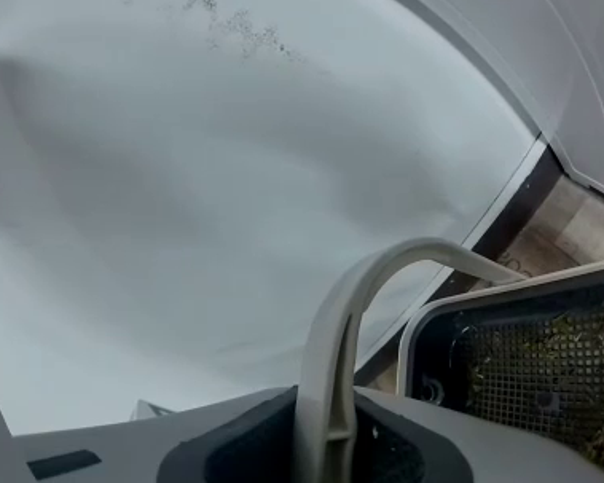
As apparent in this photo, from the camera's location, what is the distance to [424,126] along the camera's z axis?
21.3 cm

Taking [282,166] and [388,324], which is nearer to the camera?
[282,166]

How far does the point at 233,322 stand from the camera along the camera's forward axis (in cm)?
32.6

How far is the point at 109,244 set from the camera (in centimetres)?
23.5

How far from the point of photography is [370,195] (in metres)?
0.249

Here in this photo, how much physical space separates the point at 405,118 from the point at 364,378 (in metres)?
0.525

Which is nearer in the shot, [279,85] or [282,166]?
[279,85]

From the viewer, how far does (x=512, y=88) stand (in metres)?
0.166

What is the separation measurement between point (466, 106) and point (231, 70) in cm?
22.2

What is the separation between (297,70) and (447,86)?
142 mm

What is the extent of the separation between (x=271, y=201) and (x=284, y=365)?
315 millimetres

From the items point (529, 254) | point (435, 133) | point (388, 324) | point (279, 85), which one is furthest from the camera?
point (388, 324)

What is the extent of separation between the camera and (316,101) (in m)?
0.194

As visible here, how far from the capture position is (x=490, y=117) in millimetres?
207

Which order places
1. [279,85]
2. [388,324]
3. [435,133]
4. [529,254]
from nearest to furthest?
[279,85]
[435,133]
[529,254]
[388,324]

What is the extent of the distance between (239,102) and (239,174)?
63 mm

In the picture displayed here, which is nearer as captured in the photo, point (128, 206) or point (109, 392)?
point (128, 206)

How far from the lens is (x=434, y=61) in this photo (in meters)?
0.177

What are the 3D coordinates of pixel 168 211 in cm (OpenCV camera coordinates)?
(-13.5, -3.2, 22.8)

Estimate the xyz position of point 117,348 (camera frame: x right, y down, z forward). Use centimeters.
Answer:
(-31.2, 17.0, 32.6)

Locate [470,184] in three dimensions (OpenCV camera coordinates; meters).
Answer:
(0.202, -0.074, 0.253)

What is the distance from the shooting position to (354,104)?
19.8cm

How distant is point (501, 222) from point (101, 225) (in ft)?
1.631
